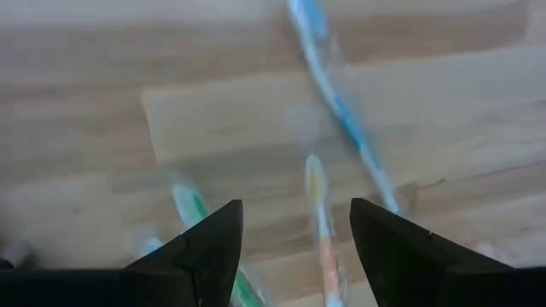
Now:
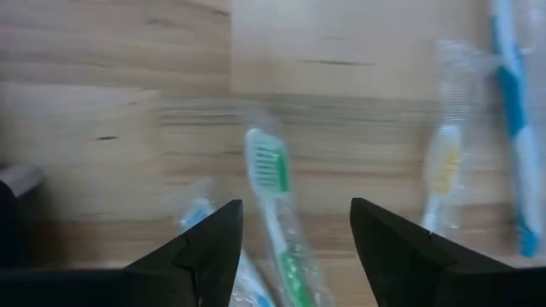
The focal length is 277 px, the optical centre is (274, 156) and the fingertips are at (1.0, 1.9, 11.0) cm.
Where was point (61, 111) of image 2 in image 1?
[41, 200]
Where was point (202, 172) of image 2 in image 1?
[149, 219]
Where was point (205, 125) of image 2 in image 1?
[143, 188]
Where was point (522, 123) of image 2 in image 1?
[357, 143]
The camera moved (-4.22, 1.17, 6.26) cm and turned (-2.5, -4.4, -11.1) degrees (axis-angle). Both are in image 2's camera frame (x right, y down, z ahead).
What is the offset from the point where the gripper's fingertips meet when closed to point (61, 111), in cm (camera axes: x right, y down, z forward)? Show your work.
In image 1: (41, 200)
Lens distortion: small
Corrected for the turn = (41, 200) rotated by (2.5, 4.4, 11.1) degrees = (73, 145)
Parallax in y = 145 - 111 = 34 px
Pixels from centre = 145 - 156 = -11 px
Depth = (focal length * move down - pixels from centre * move ahead) / parallax = (277 * 1.17 - (-11) * 6.26) / 34 = (324.09 - (-68.86)) / 34 = 392.95 / 34 = 11.6 cm
Right of the camera = (x - centre x) * depth / focal length = (61 - 274) * 11.6 / 277 = -8.9 cm
Down from the camera = (y - centre y) * depth / focal length = (111 - 156) * 11.6 / 277 = -1.9 cm
Offset = (right, down, depth) - fingertips = (-8.9, -1.9, 11.6) - (1.0, 1.9, 11.0) = (-9.9, -3.8, 0.6) cm
Between the fingers? no
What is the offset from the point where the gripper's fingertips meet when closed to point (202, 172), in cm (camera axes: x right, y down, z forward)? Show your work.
In image 1: (149, 219)
Lens distortion: small
Corrected for the turn = (149, 219) rotated by (2.5, 4.4, 11.1) degrees = (166, 183)
Parallax in x = 166 - 202 = -36 px
Pixels from centre = 166 - 274 = -108 px
Depth = (focal length * move right - pixels from centre * move ahead) / parallax = (277 * (-4.22) - (-108) * 6.26) / (-36) = (-1168.94 - (-676.08)) / (-36) = -492.86 / (-36) = 13.7 cm
Right of the camera = (x - centre x) * depth / focal length = (202 - 274) * 13.7 / 277 = -3.6 cm
Down from the camera = (y - centre y) * depth / focal length = (172 - 156) * 13.7 / 277 = 0.8 cm
Offset = (right, down, depth) - fingertips = (-3.6, 0.8, 13.7) - (1.0, 1.9, 11.0) = (-4.6, -1.1, 2.7) cm
Between the fingers? no
